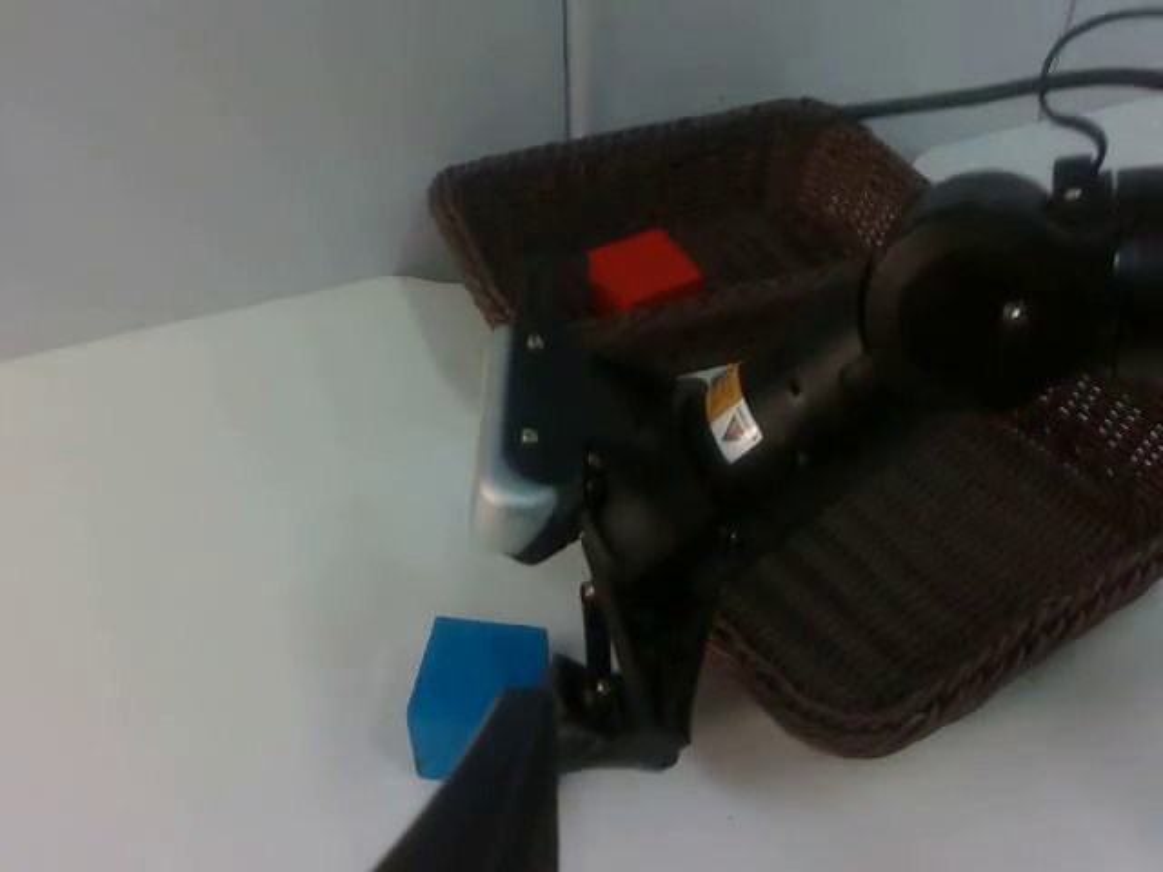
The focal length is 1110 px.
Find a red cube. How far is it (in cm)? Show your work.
Pixel: (642, 273)
Edges: (589, 288), (690, 256)
Apparent size = sqrt((690 - 589)**2 + (288 - 256)**2) = 106 px
Real size ~ 6.0 cm
Distance = focal length * real size / apparent size = 1110 * 6.0 / 106 = 62.8 cm
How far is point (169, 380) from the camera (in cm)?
66.2
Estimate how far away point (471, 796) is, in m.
0.092
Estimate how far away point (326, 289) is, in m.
0.727
